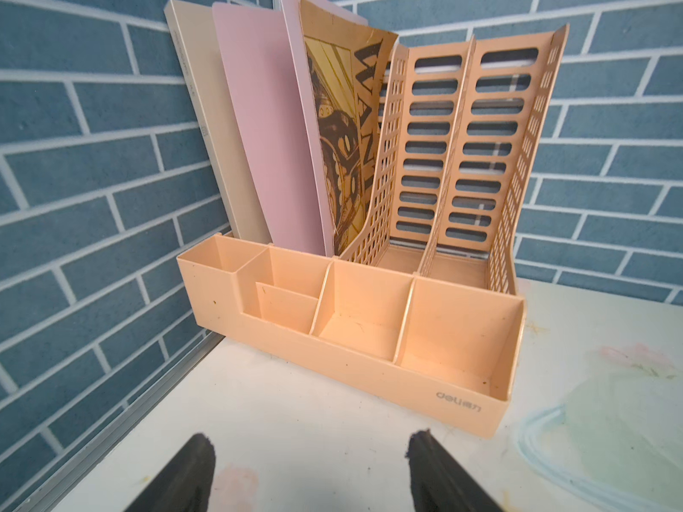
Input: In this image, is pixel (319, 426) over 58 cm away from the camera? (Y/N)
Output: N
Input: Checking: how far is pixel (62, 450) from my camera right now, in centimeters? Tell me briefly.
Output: Approximately 24.3 cm.
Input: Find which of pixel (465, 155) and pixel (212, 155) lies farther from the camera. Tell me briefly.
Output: Pixel (465, 155).
